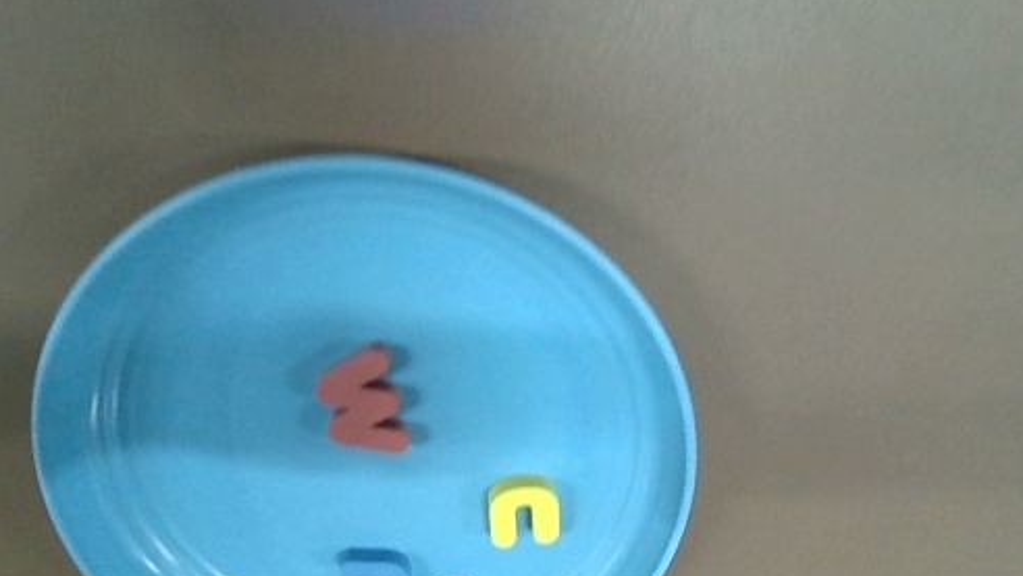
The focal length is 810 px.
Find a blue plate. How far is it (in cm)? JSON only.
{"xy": [208, 506], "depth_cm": 26.9}
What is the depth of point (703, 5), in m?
0.210
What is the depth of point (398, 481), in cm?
26.9
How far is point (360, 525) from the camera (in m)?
0.277
